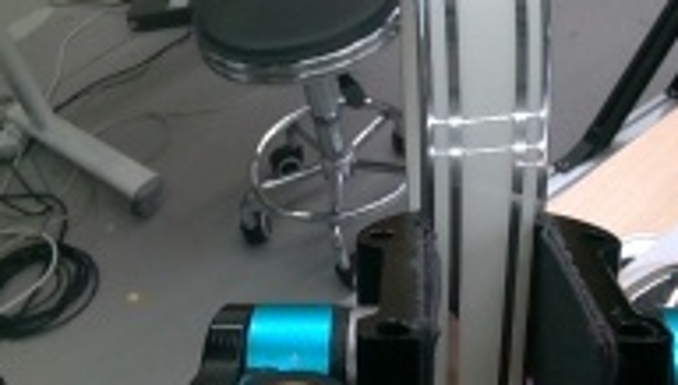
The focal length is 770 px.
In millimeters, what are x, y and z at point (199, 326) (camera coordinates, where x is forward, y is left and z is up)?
(1311, 233, -229)

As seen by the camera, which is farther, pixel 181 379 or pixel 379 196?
pixel 379 196

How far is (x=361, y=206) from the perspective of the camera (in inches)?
52.20

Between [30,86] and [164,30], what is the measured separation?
1.586 feet

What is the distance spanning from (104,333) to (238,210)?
1.104 feet

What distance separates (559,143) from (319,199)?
1.617 ft

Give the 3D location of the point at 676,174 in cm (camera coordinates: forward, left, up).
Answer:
(50.5, -23.0, 1.2)

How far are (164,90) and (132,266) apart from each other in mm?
561

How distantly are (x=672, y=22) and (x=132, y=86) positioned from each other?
122.0 centimetres

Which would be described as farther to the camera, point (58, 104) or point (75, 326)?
point (58, 104)

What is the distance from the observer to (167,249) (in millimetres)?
1462

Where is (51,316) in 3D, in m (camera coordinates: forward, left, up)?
(1.383, 0.502, -0.220)

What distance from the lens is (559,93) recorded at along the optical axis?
5.247ft

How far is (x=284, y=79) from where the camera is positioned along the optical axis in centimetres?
106.5

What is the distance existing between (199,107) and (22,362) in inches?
27.26

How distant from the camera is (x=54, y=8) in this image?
227.0cm

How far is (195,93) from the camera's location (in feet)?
5.996

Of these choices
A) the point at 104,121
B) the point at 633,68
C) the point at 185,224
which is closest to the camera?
the point at 633,68

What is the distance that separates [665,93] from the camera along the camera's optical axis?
145.2 centimetres

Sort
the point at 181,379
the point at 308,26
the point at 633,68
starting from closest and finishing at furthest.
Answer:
the point at 308,26, the point at 181,379, the point at 633,68

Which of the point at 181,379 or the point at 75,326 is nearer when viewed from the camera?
the point at 181,379

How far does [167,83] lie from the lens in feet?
6.181

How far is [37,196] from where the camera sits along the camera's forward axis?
1.645 metres
